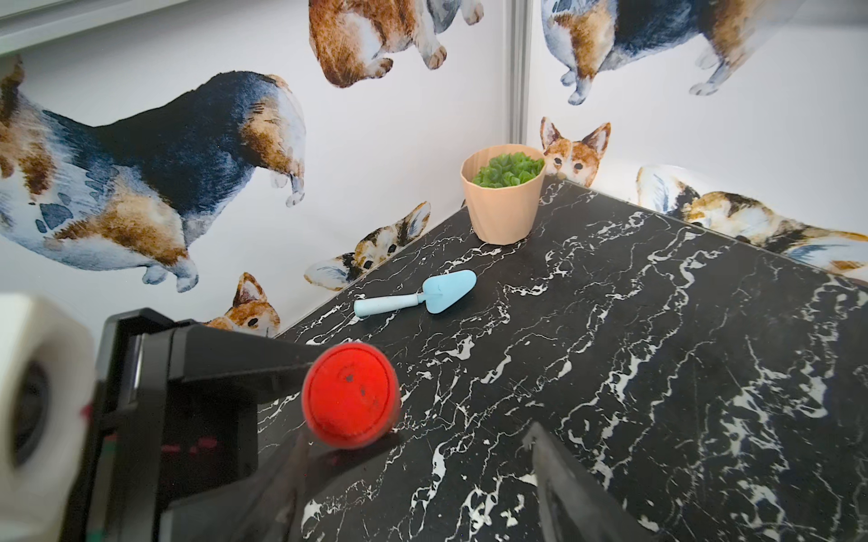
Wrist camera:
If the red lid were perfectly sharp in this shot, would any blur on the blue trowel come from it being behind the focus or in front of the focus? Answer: behind the focus
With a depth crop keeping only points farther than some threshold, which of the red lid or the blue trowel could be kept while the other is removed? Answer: the blue trowel
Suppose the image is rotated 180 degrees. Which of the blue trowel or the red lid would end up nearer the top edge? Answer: the red lid
